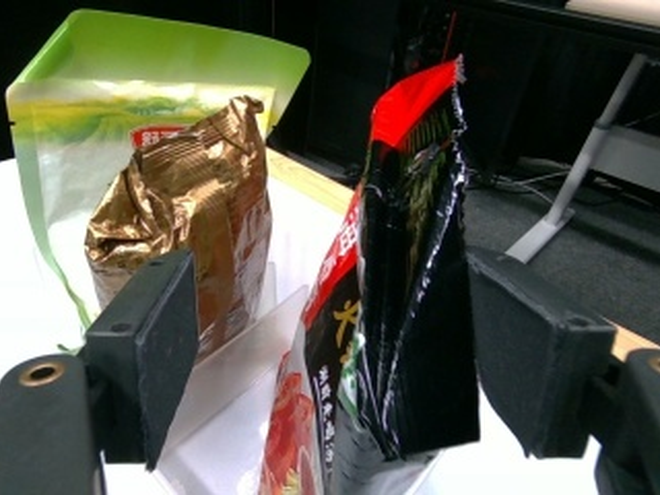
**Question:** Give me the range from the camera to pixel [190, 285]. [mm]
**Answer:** Looks like 93 millimetres.

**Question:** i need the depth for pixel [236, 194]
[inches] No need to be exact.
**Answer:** 7 inches from the camera.

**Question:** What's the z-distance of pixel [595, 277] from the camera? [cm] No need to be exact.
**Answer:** Roughly 149 centimetres from the viewpoint.

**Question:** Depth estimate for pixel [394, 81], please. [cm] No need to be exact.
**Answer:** The depth is 165 centimetres.

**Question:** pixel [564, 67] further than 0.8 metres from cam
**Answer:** Yes.

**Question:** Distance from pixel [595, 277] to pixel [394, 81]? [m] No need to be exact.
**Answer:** I get 0.93 metres.

